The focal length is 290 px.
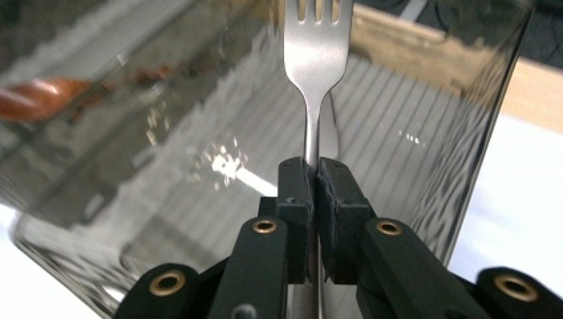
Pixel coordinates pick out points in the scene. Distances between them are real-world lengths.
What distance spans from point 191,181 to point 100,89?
8.1cm

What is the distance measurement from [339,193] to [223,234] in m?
0.126

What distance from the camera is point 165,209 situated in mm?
198

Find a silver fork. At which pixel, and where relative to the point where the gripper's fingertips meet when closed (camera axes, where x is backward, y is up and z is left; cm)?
(316,60), offset (-0.9, 4.8, -0.6)

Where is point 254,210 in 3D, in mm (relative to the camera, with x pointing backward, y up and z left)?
(-193, -34, 18)

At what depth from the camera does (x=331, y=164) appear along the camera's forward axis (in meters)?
0.102

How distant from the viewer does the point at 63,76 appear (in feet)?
0.864

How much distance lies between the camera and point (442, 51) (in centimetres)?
22.3

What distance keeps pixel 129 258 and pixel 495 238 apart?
230mm

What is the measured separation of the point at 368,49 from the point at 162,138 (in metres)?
0.188

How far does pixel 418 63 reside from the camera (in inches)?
9.31

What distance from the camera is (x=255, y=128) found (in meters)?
0.225

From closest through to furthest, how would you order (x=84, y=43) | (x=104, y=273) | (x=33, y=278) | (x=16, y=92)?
(x=104, y=273), (x=33, y=278), (x=16, y=92), (x=84, y=43)

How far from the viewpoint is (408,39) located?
0.766ft

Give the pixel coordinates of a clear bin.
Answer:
(413, 152)

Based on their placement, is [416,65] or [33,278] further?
[416,65]

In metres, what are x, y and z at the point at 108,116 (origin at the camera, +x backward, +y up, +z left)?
(-0.169, 0.025, 0.102)

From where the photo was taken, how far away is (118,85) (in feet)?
0.542

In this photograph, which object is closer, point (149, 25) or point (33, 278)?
point (33, 278)
